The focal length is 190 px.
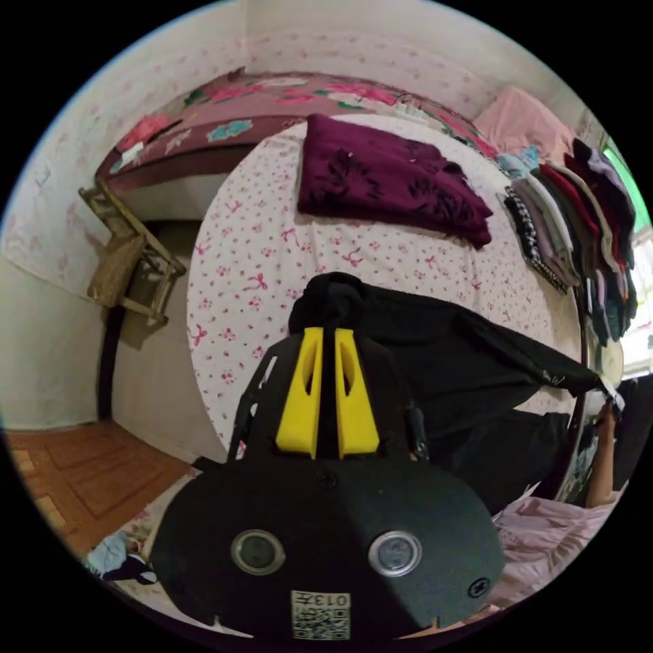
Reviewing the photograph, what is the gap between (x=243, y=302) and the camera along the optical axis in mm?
271

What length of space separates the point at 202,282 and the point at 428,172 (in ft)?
1.62

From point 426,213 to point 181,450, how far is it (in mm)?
1793

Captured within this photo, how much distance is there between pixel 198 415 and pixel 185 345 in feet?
1.60

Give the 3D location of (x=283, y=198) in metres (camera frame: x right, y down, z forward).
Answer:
(-0.090, -0.255, 0.310)

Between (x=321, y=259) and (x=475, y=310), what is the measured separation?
1.045 feet

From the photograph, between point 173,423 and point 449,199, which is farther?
point 173,423

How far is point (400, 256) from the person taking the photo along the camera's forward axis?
31.8cm

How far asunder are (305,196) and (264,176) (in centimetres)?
15.4

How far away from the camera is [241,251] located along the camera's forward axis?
28.4cm

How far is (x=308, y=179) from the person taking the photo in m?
0.27

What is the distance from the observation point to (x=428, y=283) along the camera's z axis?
0.32 meters

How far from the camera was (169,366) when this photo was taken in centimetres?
106.6

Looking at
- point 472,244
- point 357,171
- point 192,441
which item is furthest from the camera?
point 192,441

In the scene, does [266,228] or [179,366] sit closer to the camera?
[266,228]

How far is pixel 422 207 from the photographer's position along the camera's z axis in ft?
0.96

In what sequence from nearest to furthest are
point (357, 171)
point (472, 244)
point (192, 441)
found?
1. point (357, 171)
2. point (472, 244)
3. point (192, 441)

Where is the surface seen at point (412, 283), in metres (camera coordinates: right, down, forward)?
(0.144, -0.083, 0.311)

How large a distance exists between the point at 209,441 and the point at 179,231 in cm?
166.7

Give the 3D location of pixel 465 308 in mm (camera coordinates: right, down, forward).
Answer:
(254, -44, 306)

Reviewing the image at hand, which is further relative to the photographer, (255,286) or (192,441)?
(192,441)

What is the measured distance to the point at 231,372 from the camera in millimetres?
252

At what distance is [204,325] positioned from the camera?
0.26 meters
